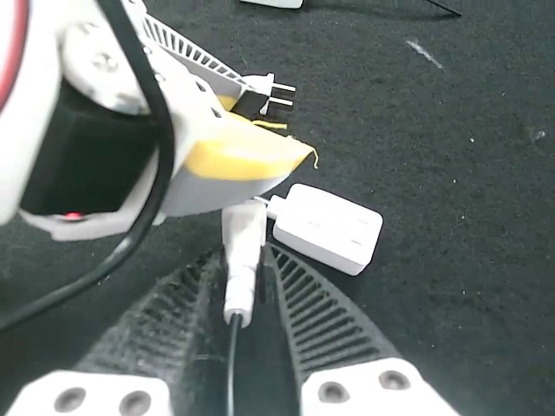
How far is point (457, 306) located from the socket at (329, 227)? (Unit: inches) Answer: 3.1
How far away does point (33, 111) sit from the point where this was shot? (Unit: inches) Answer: 3.1
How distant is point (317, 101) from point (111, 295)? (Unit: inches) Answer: 6.6
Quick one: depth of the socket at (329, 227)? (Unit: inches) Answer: 7.5
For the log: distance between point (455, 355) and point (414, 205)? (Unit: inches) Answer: 3.2
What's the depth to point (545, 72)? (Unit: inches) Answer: 12.1
